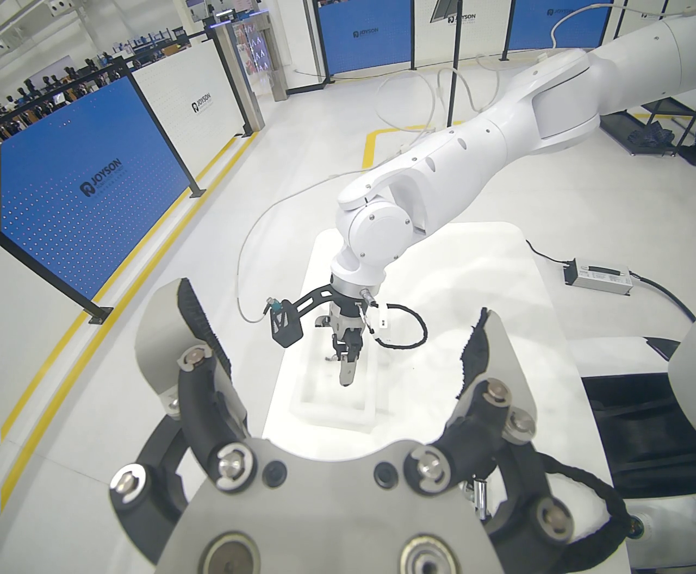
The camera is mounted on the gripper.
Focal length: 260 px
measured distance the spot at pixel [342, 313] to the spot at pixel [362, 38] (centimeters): 543
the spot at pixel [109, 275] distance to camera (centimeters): 182
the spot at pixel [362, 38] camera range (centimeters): 393
